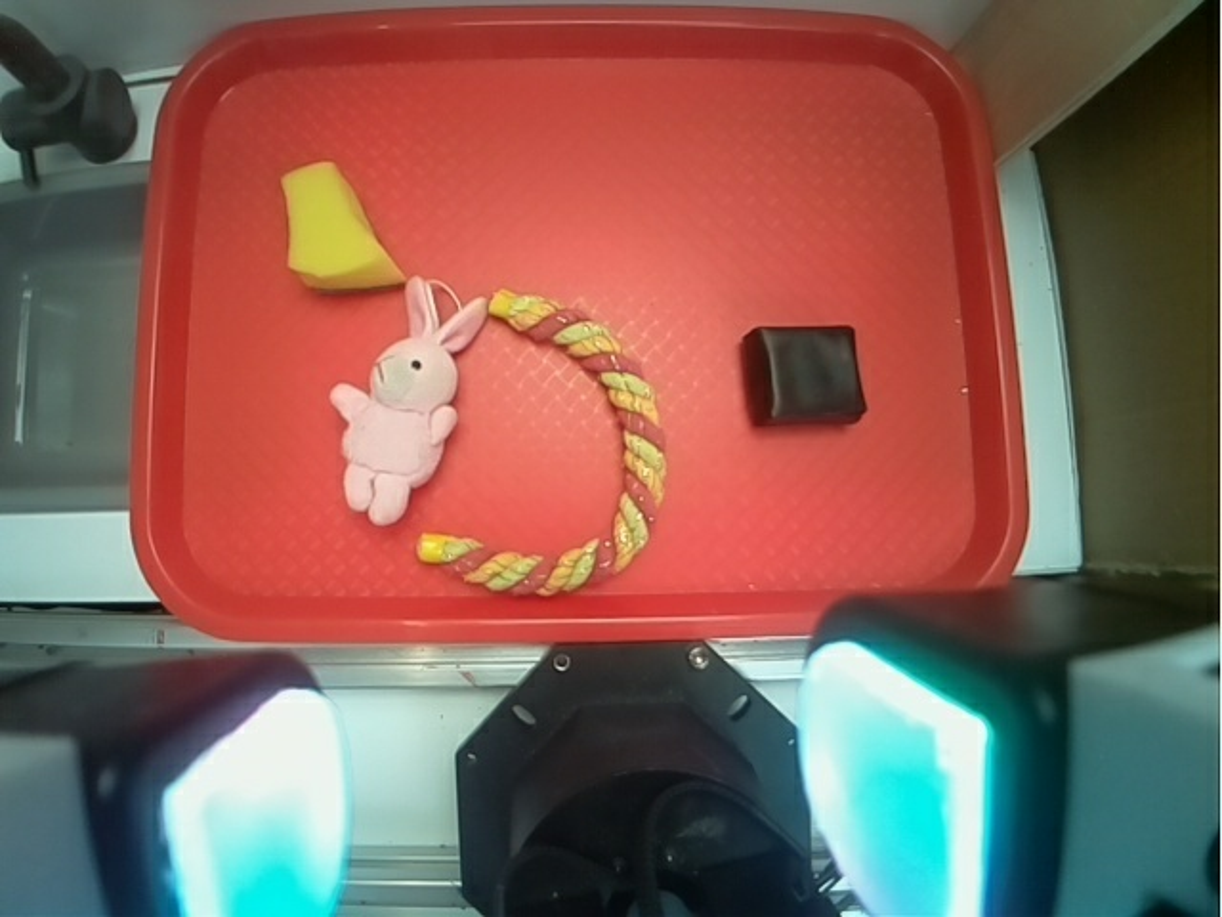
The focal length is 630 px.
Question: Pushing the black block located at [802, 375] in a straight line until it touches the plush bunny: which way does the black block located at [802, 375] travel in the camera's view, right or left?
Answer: left

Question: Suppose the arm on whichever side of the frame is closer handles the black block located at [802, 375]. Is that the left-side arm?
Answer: no

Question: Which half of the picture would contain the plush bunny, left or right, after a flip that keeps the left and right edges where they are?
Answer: left

